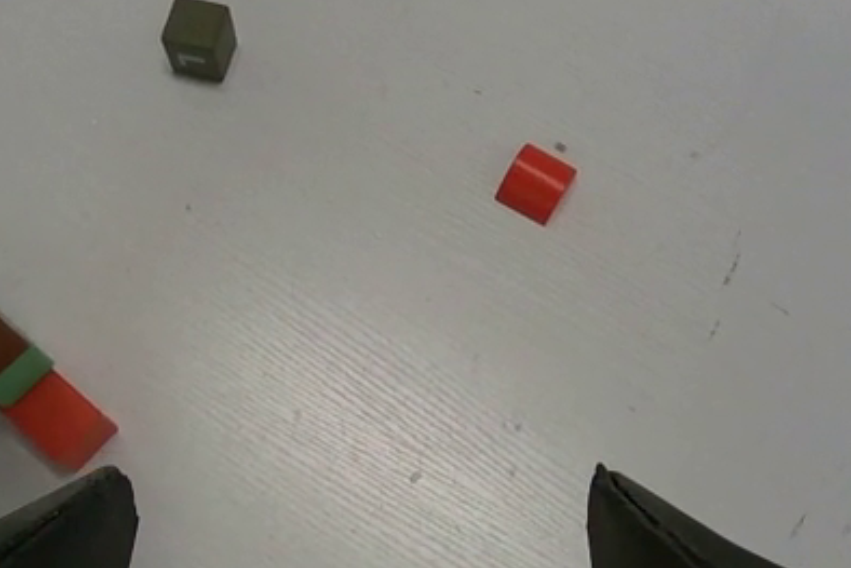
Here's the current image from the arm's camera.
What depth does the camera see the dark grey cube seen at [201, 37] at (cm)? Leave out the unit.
43.8
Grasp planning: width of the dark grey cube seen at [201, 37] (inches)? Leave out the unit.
1.4
